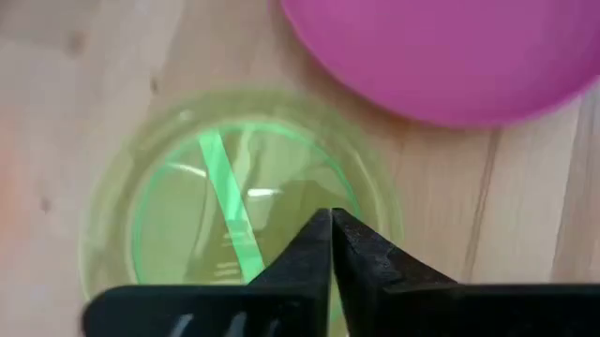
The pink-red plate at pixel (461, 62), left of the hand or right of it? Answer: Right, judging by the image.
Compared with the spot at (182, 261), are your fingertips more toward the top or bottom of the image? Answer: The fingertips are closer to the top edge than the spot at (182, 261).
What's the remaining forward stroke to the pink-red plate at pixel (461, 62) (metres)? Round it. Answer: It's 0.07 metres.
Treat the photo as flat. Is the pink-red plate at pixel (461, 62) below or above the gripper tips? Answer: The pink-red plate at pixel (461, 62) appears above the gripper tips in the photo.
